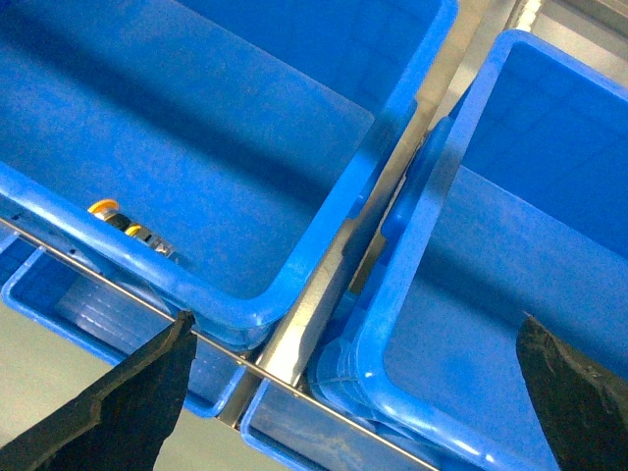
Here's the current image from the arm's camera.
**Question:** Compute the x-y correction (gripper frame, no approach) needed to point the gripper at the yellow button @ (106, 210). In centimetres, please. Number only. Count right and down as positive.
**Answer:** -20.1, 7.5

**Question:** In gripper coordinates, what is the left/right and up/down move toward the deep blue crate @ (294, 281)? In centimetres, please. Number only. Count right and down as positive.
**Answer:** -2.3, 4.5

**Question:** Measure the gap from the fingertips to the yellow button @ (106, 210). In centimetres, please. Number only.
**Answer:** 31.7

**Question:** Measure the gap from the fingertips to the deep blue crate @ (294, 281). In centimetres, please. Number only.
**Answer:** 10.0

